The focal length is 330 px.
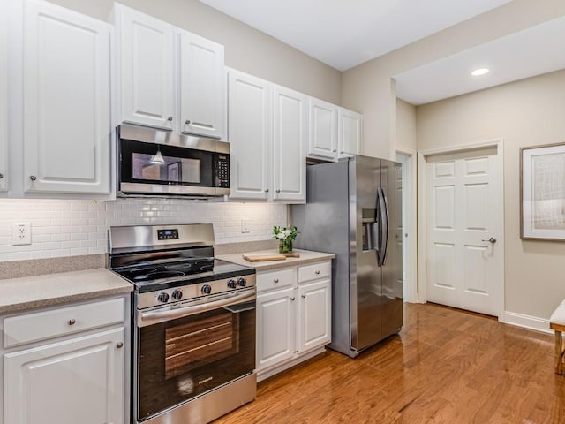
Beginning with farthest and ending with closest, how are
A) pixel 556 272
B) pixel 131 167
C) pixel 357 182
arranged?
pixel 556 272
pixel 357 182
pixel 131 167

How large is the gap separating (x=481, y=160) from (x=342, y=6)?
8.46 feet

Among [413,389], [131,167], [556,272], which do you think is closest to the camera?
[131,167]

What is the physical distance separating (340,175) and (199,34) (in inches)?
65.1

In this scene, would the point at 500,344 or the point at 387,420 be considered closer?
the point at 387,420

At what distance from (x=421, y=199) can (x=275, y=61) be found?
2.68 m

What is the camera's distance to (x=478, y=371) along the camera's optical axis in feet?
8.64

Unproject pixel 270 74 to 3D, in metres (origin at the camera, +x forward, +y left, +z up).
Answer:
(3.23, 0.12, 1.35)

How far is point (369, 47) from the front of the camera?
338cm

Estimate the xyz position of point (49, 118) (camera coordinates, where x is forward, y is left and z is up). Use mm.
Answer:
(1740, 1233, 494)

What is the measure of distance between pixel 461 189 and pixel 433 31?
201 cm

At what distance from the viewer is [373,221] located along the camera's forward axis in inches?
118

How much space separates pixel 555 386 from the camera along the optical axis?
2.40 meters

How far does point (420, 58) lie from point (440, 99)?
1.26 meters

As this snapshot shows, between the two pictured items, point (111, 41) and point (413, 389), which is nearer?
point (111, 41)

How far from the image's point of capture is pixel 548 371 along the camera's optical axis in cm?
262

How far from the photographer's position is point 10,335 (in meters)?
1.42

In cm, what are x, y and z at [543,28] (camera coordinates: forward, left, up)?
(259, -206, 144)

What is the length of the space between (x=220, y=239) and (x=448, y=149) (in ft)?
10.5

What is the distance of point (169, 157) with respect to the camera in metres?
2.10

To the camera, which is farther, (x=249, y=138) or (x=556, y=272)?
(x=556, y=272)

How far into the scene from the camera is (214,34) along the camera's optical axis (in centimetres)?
280

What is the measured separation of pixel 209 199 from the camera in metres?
2.54
